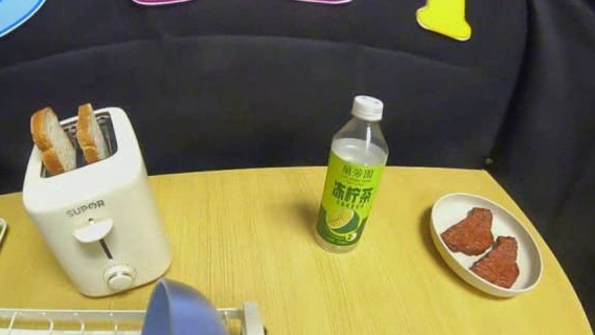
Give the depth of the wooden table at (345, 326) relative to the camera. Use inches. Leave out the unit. 12.7
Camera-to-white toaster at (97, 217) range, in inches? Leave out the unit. 10.0
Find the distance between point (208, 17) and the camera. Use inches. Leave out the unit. 18.2
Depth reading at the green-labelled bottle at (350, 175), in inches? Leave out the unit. 13.9
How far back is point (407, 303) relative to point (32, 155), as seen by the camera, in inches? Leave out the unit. 2.5
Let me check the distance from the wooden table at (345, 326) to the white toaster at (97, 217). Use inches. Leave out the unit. 10.9
